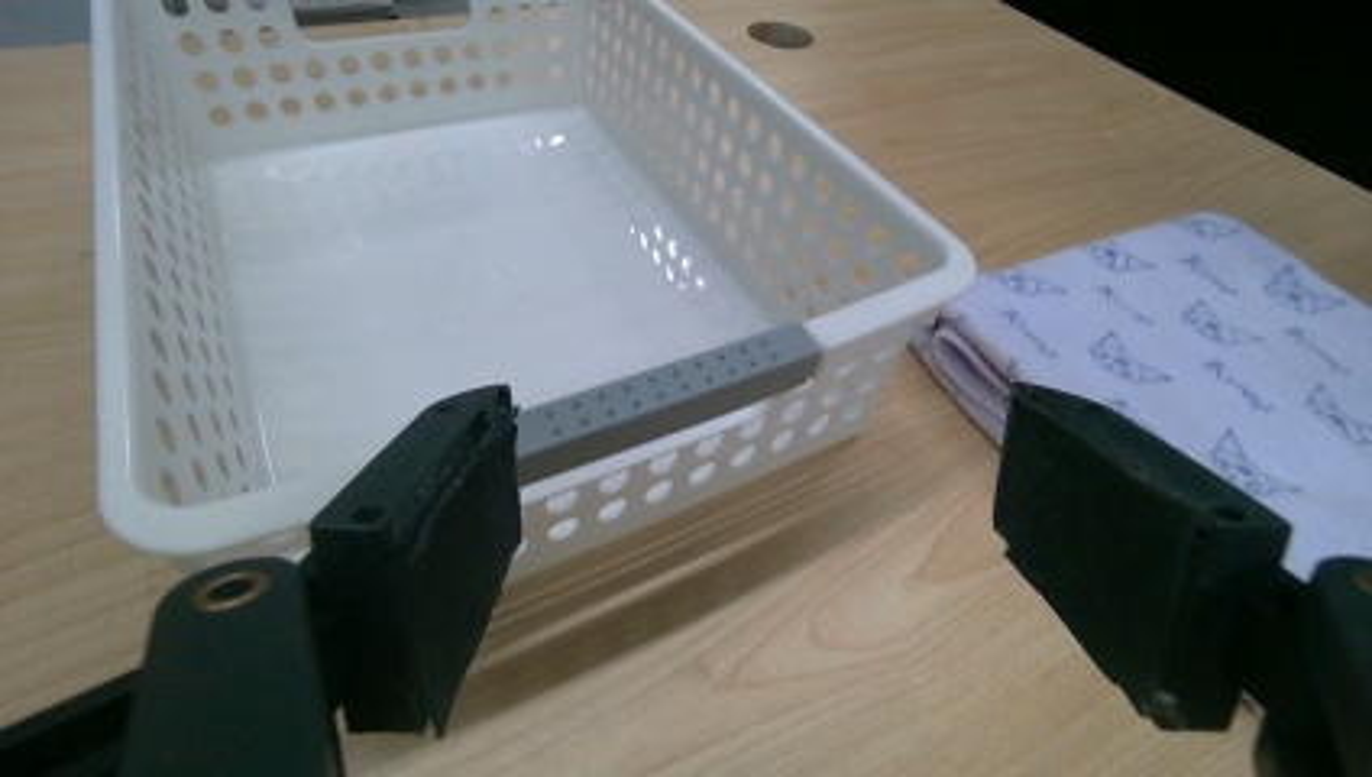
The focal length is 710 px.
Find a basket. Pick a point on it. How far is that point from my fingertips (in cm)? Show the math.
Where the fingertips would meet: at (746, 435), depth ≈ 11.4 cm
Basket: at (516, 202), depth ≈ 33.3 cm
Ahead = object depth − fingertip depth = 33.3 − 11.4 = 21.9 cm
Right of the fingertips ≈ -9.0 cm
Down from the fingertips ≈ -9.6 cm
Distance = √(ahead² + right² + down²) = √(21.9² + (-9.0)² + (-9.6)²) = 25.5 cm
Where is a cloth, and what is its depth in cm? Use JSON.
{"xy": [1172, 318], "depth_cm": 28.6}
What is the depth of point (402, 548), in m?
0.066
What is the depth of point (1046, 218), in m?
0.377
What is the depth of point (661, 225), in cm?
33.3
